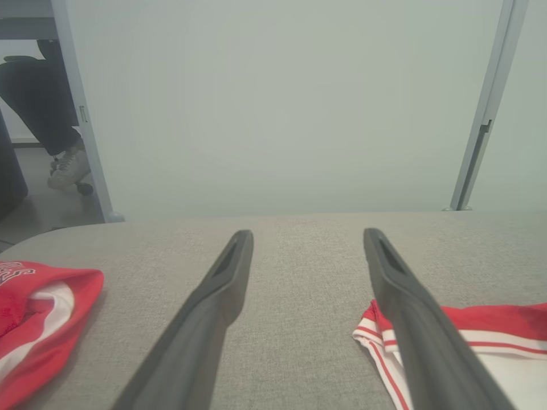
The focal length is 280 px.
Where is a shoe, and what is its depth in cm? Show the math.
Position in the image: (73, 165)
Opposite edges: (61, 157), (73, 183)
Size in pixels = sqrt((73 - 61)**2 + (183 - 157)**2) = 29 px
Actual size ~ 13.7 cm
Distance from the camera = focal length * actual size / size in pixels = 280 * 13.7 / 29 = 132.3 cm
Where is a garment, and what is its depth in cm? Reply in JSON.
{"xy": [30, 83], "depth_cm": 113.2}
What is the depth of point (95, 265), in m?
0.315
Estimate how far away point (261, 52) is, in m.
0.616
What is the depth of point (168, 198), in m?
0.731
